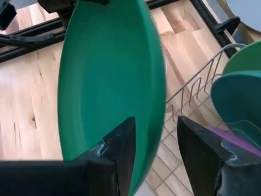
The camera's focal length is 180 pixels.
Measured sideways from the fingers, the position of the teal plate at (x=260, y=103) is 184 millimeters to the right.
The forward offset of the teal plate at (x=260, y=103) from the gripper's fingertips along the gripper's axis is 170 millimeters.
